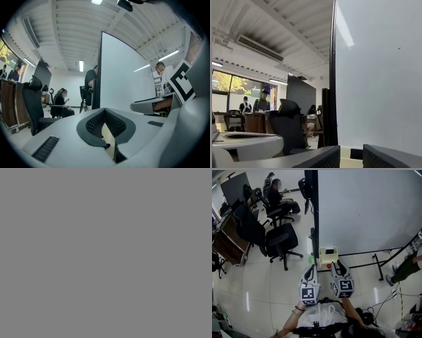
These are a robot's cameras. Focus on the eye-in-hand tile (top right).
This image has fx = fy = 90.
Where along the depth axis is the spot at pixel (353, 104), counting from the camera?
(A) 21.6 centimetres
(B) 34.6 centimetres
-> A
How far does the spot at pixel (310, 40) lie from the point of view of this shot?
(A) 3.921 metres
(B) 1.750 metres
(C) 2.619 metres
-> C
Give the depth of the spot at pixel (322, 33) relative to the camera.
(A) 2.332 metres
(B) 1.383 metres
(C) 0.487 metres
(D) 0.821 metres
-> A
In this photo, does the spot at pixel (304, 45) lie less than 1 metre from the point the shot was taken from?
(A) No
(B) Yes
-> A
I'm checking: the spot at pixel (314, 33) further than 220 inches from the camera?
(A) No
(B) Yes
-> A
